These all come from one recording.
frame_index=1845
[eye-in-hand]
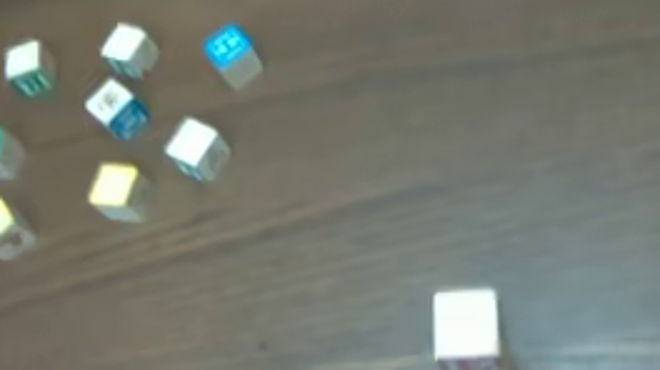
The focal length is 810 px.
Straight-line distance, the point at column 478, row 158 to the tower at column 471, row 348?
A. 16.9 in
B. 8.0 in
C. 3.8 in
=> B. 8.0 in
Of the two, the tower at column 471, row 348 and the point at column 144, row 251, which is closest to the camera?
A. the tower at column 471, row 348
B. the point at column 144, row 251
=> A. the tower at column 471, row 348
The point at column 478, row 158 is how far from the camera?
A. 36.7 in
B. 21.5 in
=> B. 21.5 in
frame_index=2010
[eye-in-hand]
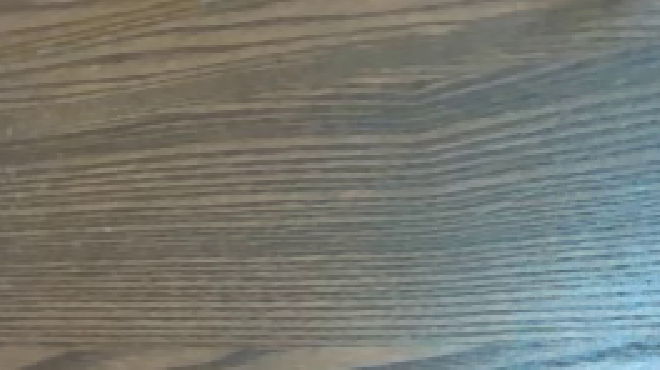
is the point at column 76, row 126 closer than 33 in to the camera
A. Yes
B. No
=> A. Yes
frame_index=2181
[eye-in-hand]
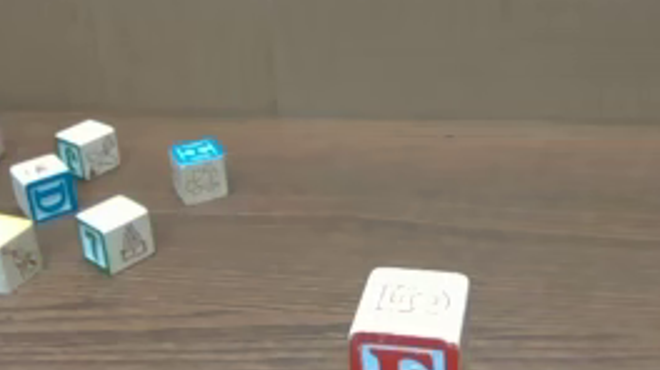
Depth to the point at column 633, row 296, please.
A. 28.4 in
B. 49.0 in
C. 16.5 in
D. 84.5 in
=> C. 16.5 in
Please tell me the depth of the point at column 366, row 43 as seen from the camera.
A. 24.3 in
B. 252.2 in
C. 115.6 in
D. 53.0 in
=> A. 24.3 in
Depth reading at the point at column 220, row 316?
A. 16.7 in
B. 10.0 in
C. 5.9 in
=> A. 16.7 in
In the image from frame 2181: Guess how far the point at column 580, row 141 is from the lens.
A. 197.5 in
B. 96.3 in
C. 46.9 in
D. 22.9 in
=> D. 22.9 in
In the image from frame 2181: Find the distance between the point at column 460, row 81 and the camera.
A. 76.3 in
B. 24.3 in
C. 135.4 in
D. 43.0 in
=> B. 24.3 in
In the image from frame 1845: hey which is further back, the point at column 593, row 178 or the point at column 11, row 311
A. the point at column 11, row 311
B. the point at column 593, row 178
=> A. the point at column 11, row 311
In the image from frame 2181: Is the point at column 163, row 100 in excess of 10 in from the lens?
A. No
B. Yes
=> B. Yes
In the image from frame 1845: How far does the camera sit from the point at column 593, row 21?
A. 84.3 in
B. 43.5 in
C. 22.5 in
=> C. 22.5 in
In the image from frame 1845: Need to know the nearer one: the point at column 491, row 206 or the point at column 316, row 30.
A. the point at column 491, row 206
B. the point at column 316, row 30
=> A. the point at column 491, row 206
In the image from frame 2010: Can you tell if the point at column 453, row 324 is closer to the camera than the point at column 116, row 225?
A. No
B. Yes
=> B. Yes
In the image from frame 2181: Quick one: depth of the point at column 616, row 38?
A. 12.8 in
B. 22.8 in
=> B. 22.8 in
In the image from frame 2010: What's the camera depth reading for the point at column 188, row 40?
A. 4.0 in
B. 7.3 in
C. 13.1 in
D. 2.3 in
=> C. 13.1 in
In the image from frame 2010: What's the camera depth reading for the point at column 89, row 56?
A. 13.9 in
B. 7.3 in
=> A. 13.9 in
